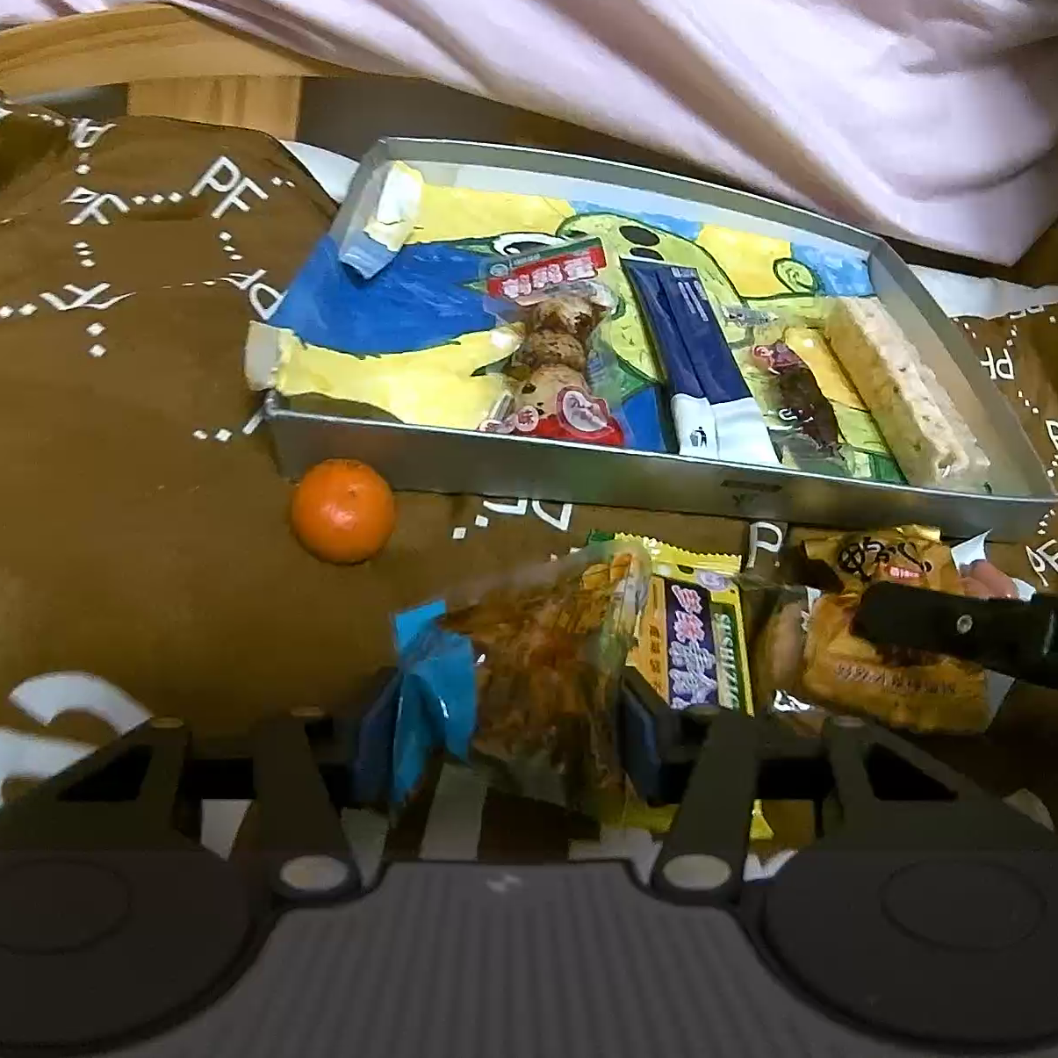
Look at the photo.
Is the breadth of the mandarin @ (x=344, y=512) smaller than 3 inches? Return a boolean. true
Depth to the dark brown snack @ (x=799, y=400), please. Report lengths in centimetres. 27.4
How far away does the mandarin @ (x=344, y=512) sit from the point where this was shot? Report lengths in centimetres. 19.5
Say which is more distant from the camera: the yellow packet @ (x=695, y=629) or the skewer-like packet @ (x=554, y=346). skewer-like packet
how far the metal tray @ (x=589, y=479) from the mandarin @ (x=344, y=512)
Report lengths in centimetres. 8.3
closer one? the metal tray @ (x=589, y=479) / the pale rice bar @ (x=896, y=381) metal tray
